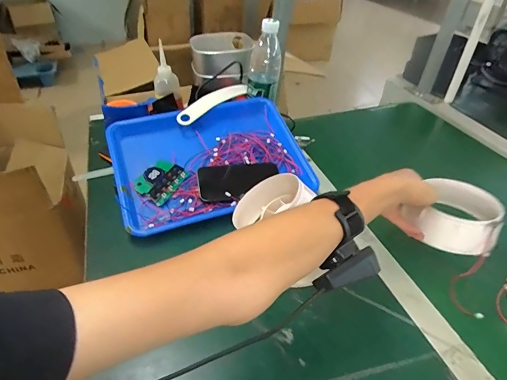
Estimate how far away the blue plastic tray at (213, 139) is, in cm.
64.4
